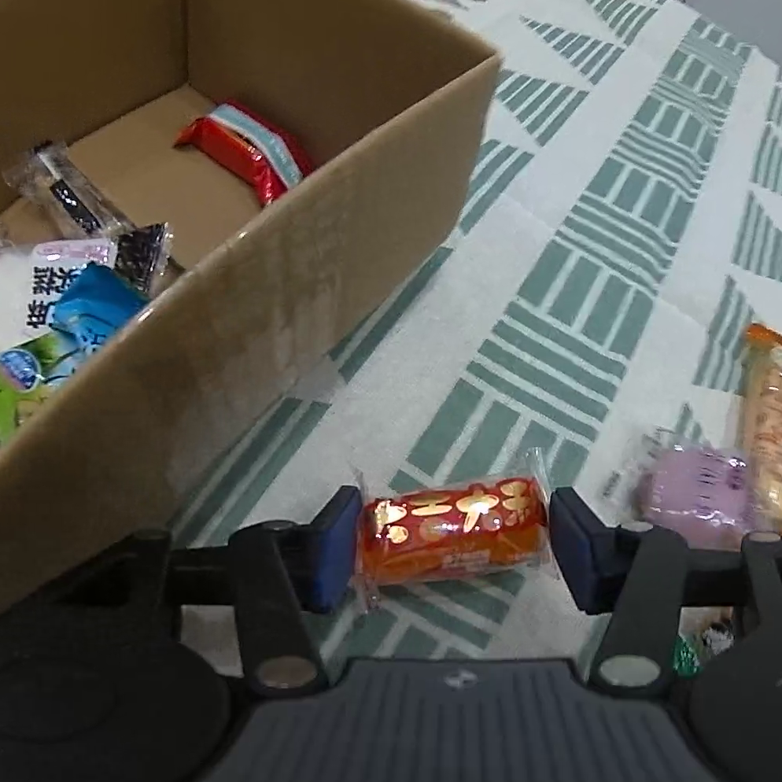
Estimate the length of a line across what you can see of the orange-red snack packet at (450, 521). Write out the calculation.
Actual size ≈ 2.5 cm
Edge pixels: (444, 488), (460, 576)
Size in the image = √((460 - 444)² + (576 - 488)²) = 89 px
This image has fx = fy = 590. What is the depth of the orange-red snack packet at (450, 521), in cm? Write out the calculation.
Distance = focal length · actual size / size in the image = 590 · 2.5 / 89 = 16.6 cm
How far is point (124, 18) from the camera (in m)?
0.175
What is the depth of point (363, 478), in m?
0.185
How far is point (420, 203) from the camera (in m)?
0.162
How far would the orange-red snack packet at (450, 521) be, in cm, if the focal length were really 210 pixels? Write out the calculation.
Distance = focal length · actual size / size in the image = 210 · 2.5 / 89 = 5.9 cm
